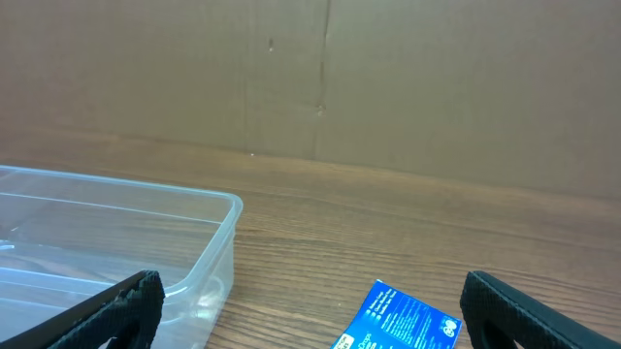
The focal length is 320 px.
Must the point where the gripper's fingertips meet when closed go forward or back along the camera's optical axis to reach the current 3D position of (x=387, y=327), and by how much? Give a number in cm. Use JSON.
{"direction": "forward", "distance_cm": 16.7}

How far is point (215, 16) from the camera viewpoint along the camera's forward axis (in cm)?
57.6

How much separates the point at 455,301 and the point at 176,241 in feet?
1.007

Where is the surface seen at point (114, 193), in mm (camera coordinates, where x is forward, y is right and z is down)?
(323, -199, 21)

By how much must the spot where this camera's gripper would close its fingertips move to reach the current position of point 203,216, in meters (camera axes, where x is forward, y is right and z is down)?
(0.221, -0.105, 0.009)

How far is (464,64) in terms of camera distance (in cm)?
53.4

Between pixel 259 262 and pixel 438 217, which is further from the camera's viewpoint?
pixel 438 217

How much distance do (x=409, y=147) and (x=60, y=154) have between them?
2.209 feet

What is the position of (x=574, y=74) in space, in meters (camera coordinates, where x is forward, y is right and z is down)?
(0.509, 0.437, -0.162)

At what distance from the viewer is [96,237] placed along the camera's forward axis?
361 mm

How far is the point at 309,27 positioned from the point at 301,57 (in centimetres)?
5.3

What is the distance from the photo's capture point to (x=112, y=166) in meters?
0.569

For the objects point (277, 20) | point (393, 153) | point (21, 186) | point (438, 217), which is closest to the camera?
point (21, 186)

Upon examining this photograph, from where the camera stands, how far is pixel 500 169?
0.592 m

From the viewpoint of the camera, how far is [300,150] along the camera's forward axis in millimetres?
651

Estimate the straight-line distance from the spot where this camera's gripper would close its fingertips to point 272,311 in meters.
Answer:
0.237

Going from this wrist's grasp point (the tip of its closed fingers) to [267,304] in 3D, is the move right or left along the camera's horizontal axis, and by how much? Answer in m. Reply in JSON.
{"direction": "left", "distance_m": 0.040}

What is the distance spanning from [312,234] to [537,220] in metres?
0.355

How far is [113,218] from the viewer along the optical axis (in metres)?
0.341

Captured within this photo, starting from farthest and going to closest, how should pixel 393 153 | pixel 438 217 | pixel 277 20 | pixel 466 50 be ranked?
pixel 393 153 → pixel 277 20 → pixel 466 50 → pixel 438 217

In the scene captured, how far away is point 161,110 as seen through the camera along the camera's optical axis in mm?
669

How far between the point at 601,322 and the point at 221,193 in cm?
40.3

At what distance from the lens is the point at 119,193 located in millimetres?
322

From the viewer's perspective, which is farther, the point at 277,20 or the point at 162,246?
the point at 277,20

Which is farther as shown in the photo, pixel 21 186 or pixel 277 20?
pixel 277 20

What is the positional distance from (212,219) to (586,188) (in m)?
0.663

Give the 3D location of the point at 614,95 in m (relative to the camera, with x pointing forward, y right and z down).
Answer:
(0.510, 0.501, -0.127)
